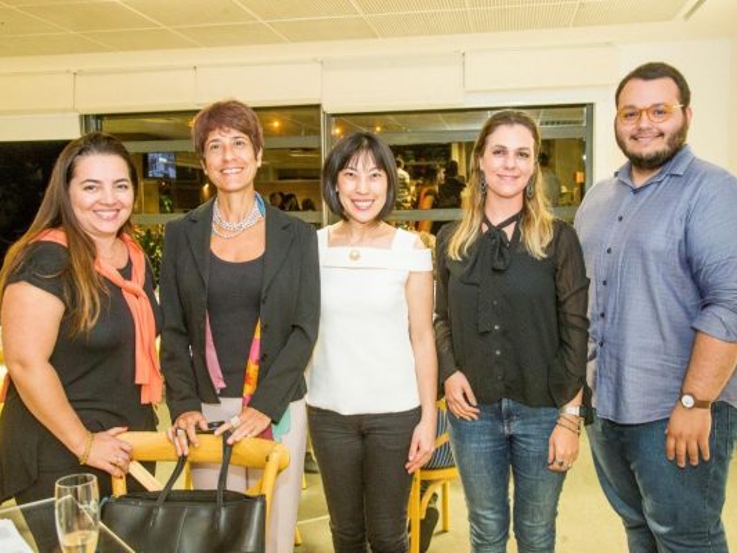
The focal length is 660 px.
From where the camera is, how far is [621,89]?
72.5 inches

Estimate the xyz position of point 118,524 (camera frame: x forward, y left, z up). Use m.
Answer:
(1.41, 0.53, -0.53)

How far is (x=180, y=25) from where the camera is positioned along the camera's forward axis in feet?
16.6

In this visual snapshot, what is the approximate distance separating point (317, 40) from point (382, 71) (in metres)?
0.59

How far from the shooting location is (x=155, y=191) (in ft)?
22.2

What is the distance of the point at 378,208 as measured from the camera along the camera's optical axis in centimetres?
189

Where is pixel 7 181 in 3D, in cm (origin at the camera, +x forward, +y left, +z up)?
(678, 369, 97)

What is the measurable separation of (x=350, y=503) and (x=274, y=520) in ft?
0.71

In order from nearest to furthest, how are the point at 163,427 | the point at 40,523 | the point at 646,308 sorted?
the point at 40,523
the point at 646,308
the point at 163,427

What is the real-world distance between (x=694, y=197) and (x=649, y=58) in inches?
164

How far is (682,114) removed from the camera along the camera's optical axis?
1.76 metres

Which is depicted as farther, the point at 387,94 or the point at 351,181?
the point at 387,94

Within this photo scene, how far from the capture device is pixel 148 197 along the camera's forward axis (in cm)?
672

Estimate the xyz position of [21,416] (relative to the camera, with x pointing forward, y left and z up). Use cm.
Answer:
(172, 90, -36)

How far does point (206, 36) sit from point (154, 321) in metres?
4.10

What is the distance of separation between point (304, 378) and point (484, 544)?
70 cm

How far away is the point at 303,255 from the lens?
185 cm

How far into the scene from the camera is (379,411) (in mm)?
1830

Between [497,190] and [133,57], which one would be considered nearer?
[497,190]

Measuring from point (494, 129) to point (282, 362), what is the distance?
2.86 feet

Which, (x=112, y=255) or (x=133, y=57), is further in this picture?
(x=133, y=57)

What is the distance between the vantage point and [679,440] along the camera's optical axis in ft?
5.42

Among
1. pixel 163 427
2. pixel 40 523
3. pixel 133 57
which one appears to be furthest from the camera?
pixel 133 57
